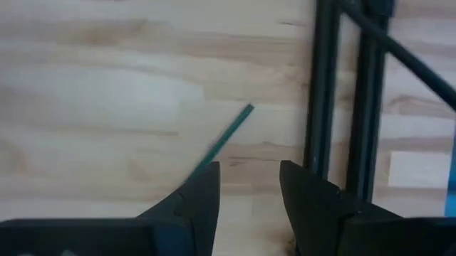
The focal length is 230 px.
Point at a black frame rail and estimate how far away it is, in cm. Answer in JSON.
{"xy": [324, 92], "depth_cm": 24.8}
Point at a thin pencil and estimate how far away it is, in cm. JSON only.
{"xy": [228, 134], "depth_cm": 24.9}
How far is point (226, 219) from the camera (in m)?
0.255
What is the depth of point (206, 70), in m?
0.242
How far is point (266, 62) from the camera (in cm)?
25.0
